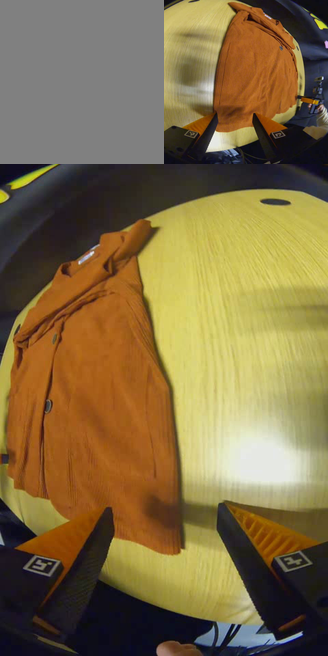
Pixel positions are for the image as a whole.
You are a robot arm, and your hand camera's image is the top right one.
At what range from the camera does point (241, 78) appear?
0.152 metres

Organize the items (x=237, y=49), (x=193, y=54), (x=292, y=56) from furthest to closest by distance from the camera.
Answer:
(x=292, y=56)
(x=237, y=49)
(x=193, y=54)

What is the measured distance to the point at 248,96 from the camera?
0.161 meters

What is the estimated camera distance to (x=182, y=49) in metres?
0.091

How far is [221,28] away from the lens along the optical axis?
0.130 metres

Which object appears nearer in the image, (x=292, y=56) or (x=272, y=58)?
(x=272, y=58)

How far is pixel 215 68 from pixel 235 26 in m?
0.122

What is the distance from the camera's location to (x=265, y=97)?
0.189 metres

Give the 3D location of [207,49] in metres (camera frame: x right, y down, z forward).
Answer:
(-0.070, -0.069, 0.119)

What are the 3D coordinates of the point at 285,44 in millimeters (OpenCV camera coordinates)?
(169, -179, 259)

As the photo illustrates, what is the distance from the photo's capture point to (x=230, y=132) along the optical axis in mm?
155

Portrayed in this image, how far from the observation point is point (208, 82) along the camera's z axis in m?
0.125

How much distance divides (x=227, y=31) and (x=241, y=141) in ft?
1.138

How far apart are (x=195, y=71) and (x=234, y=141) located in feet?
0.761

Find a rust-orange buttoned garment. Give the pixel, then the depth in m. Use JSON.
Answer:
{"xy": [255, 74], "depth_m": 0.172}

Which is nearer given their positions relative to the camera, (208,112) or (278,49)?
(208,112)

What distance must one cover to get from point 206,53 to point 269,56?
161mm

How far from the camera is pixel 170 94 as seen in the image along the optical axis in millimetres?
83
